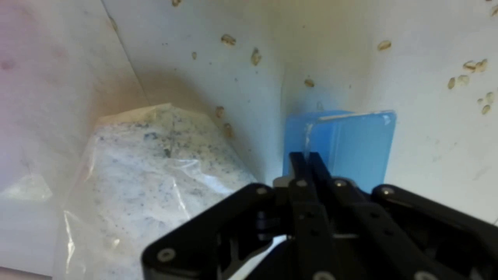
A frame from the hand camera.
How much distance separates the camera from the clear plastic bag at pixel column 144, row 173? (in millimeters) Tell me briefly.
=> Maybe 181 mm.
